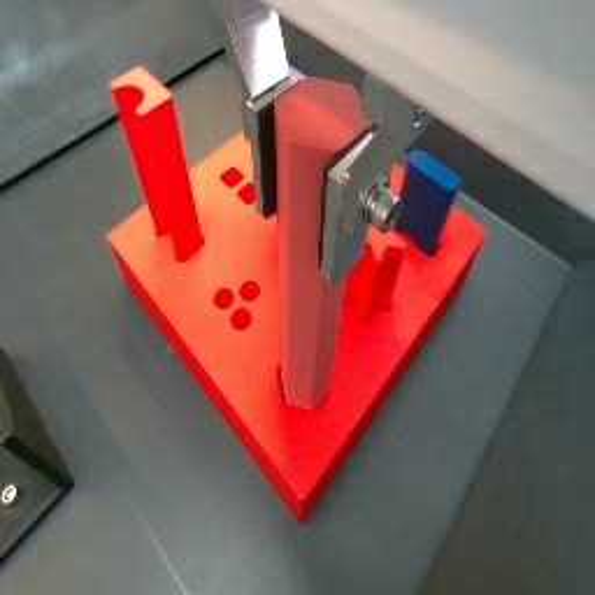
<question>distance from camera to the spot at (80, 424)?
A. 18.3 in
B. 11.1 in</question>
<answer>B.</answer>
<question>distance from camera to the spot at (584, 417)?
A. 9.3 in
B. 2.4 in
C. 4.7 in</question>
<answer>A.</answer>
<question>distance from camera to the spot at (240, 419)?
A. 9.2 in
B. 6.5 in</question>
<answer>A.</answer>
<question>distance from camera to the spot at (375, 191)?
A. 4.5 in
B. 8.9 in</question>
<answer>A.</answer>
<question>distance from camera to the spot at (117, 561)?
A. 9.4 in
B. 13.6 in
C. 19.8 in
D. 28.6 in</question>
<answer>A.</answer>
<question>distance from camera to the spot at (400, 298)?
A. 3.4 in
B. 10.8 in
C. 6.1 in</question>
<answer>B.</answer>
